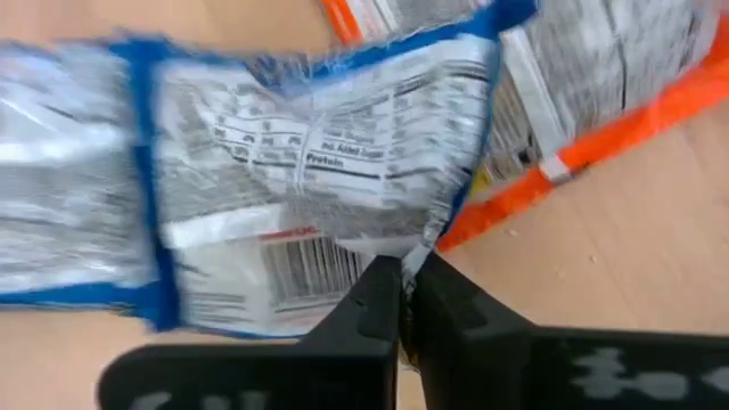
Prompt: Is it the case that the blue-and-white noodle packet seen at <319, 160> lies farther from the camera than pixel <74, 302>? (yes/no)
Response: no

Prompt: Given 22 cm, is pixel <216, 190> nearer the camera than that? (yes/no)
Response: yes

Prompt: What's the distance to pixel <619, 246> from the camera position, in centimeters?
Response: approx. 14.6 cm

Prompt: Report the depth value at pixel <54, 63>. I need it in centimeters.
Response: approx. 13.6 cm

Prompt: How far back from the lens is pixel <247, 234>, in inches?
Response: approx. 5.1 in

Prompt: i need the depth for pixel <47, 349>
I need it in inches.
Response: approx. 7.1 in

